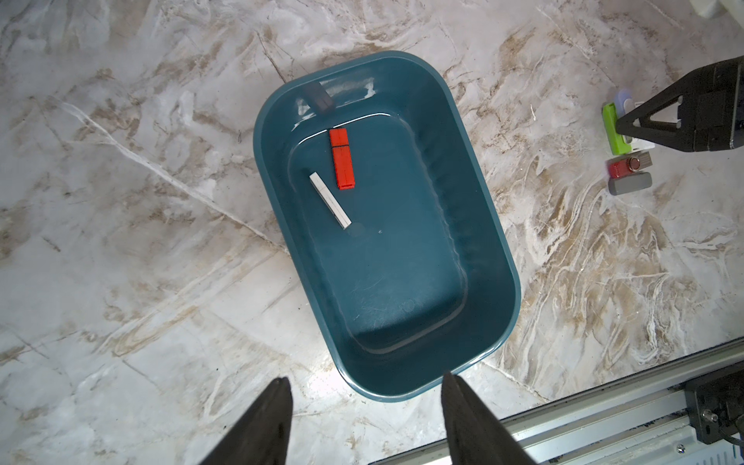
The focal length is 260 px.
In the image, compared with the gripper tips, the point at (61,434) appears lower.
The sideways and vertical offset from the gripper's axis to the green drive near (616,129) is 11 inches to the right and 2 inches up.
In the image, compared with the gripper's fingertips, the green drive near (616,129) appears higher.
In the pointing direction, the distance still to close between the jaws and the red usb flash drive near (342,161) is 8 inches.
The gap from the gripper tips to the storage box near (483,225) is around 7 inches.
